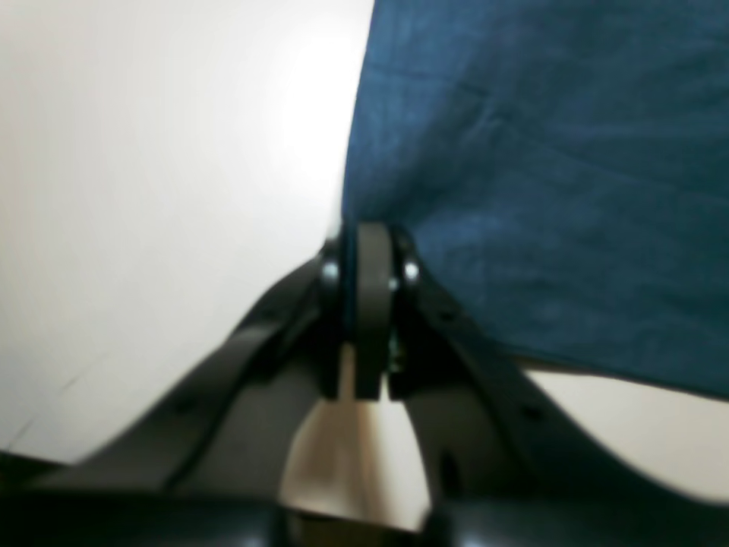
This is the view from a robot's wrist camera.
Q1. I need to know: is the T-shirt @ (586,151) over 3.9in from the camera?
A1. Yes

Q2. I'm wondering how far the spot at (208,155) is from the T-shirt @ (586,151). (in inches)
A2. About 5.7in

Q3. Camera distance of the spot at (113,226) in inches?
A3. About 6.0in

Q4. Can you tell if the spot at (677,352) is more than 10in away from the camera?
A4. No

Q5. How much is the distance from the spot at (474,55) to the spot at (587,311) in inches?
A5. About 4.0in

